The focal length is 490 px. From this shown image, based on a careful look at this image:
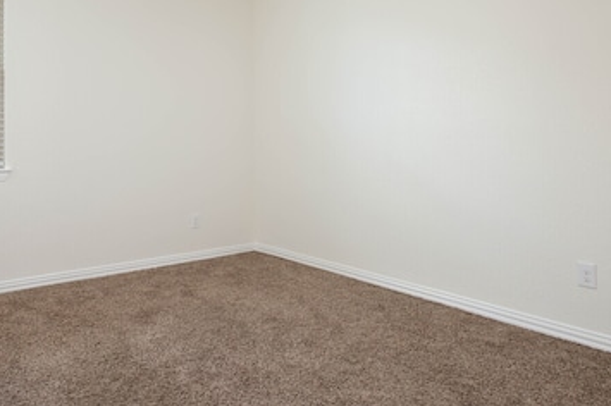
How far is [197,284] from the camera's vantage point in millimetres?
3372

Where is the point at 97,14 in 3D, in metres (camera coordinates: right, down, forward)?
(-1.52, -1.37, 3.24)

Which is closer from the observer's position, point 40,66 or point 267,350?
point 267,350

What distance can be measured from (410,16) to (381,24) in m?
0.23

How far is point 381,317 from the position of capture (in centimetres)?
290

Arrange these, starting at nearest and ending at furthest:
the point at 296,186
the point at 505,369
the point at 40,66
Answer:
the point at 505,369, the point at 40,66, the point at 296,186

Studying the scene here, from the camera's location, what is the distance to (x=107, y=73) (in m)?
3.34

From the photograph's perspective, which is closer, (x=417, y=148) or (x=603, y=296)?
(x=603, y=296)

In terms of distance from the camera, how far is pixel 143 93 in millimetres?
3564

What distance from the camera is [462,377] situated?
224 centimetres

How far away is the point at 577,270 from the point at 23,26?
3516mm

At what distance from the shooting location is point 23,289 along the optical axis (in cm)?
309

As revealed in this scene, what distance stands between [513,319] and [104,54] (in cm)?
310

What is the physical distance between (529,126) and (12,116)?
3099 mm

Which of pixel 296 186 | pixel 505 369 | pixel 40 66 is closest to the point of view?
pixel 505 369

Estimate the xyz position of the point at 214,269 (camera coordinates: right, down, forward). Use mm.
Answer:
(-718, 495, 3766)

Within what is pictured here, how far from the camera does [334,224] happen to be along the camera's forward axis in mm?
3798

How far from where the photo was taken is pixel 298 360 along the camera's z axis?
7.57 ft

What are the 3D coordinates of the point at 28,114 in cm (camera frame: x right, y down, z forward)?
(-186, -59, 301)

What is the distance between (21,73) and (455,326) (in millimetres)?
3043

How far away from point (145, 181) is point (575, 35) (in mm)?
2885

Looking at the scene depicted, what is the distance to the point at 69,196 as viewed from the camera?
10.7 ft

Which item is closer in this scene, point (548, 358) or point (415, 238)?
point (548, 358)
